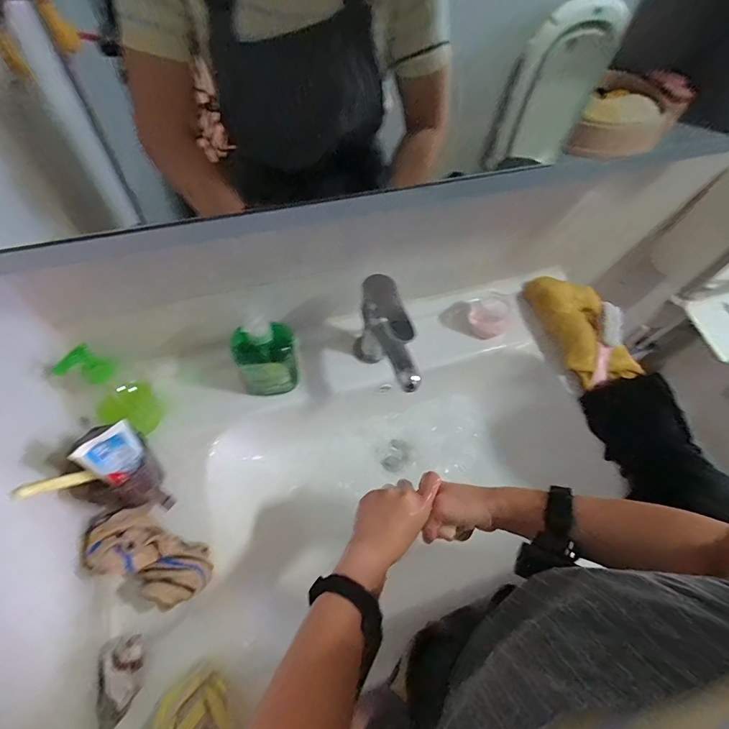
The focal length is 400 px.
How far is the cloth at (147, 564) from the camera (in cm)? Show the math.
Edges: (88, 525), (205, 586)
Real size ~ 15.0 cm
Apparent size = sqrt((205 - 88)**2 + (586 - 525)**2) = 132 px
Depth = focal length * real size / apparent size = 400 * 15.0 / 132 = 45.5 cm
